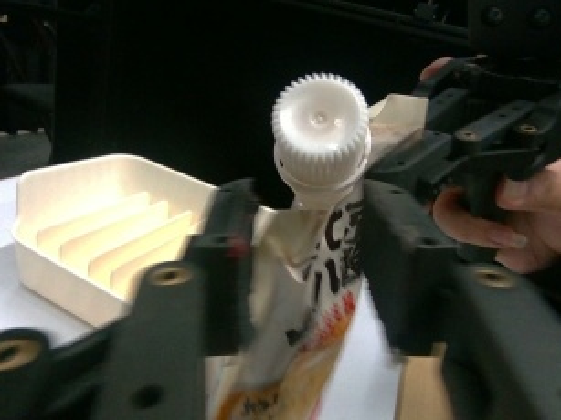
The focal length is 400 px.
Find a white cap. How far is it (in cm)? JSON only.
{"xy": [320, 110], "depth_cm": 12.1}
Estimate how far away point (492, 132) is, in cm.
15.2
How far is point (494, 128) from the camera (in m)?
0.154
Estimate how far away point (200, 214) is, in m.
0.391
